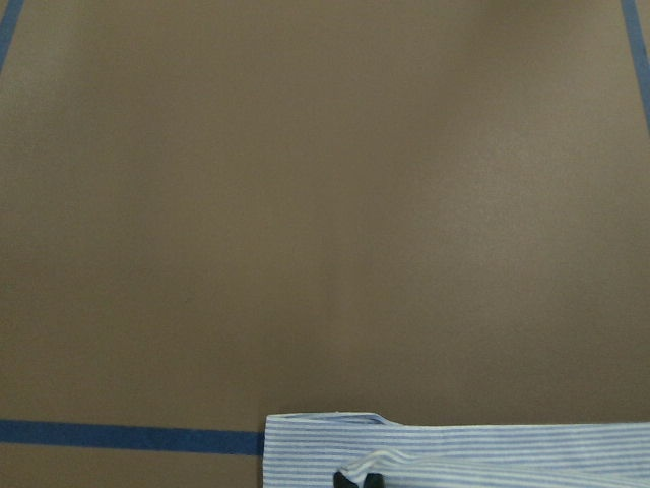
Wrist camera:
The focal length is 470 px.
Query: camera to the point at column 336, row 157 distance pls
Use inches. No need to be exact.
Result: Approx. 11in.
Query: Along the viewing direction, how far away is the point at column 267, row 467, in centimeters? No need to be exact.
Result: Approx. 21cm.
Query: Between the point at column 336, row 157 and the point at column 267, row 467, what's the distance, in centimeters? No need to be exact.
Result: Approx. 16cm.
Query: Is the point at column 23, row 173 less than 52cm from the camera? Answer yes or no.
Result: Yes.
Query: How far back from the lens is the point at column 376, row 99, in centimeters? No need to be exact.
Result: Approx. 28cm.
